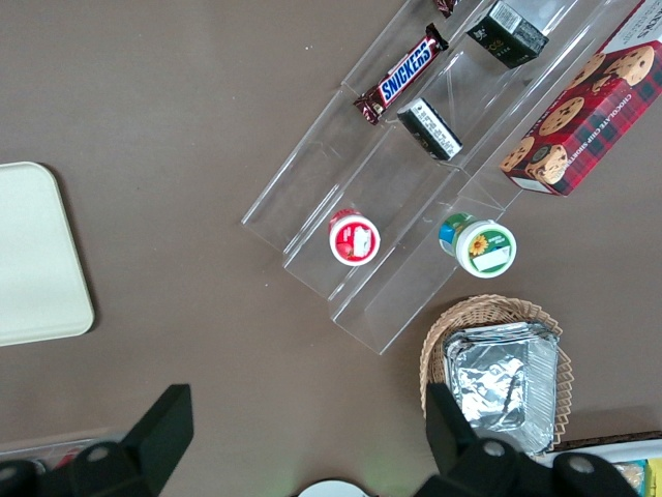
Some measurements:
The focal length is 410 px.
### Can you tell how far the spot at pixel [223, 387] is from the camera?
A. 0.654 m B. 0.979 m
A.

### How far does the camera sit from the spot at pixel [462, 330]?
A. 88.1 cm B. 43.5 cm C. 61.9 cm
C.

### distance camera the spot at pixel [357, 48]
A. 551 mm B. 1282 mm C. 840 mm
A.

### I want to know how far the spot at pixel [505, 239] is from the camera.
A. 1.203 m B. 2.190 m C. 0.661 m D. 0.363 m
D.

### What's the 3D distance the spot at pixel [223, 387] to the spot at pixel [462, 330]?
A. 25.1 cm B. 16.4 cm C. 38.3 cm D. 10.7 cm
C.

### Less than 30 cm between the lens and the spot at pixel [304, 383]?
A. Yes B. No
B.

